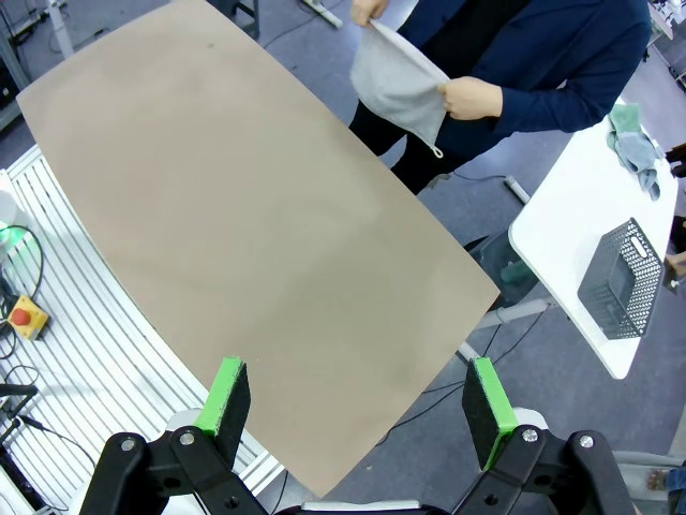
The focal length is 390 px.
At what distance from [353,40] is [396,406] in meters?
2.242

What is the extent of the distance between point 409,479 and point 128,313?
4.569 ft

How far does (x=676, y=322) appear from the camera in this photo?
2.328 meters

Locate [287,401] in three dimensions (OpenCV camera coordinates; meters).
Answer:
(-0.103, 0.248, 0.677)

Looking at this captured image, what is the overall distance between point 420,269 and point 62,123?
0.898 m

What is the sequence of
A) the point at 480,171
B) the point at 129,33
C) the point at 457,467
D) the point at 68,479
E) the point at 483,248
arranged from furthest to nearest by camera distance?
the point at 480,171
the point at 457,467
the point at 483,248
the point at 129,33
the point at 68,479

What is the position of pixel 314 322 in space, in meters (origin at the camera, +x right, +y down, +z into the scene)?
(-0.056, 0.106, 0.730)

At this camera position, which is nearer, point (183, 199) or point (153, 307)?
point (153, 307)

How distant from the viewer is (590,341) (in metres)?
0.913

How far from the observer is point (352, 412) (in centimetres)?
69.9

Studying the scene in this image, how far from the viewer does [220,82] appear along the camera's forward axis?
0.824 meters

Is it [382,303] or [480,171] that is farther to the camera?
[480,171]

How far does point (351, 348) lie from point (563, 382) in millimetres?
1746

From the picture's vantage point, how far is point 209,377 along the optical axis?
654 mm

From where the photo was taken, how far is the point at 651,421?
2.010 meters

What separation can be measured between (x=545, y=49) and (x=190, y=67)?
2.613 feet

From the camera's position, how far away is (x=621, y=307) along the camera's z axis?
837 mm

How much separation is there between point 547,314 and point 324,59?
6.398 feet

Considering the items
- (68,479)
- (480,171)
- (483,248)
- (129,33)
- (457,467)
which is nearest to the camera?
(68,479)

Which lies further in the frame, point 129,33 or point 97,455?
point 129,33

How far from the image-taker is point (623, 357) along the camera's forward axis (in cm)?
93.0

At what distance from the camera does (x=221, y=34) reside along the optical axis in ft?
2.844

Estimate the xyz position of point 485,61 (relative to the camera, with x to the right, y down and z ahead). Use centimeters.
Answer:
(27.9, -40.6, 66.4)
